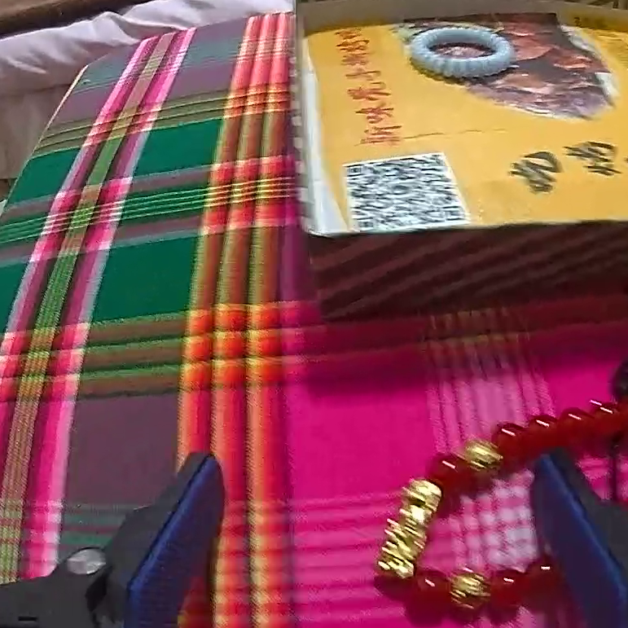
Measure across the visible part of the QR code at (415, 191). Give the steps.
True size: about 3.9 cm
Edge pixels: (349, 198), (457, 187)
Size in pixels = sqrt((457 - 349)^2 + (198 - 187)^2) = 109 px
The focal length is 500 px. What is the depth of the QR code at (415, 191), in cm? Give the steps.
Distance = focal length * true size / size in pixels = 500 * 3.9 / 109 = 17.9 cm
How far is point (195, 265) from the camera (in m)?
0.161
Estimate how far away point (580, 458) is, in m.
0.122
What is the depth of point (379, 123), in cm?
20.0
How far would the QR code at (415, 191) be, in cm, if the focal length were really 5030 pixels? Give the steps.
Distance = focal length * true size / size in pixels = 5030 * 3.9 / 109 = 180.0 cm
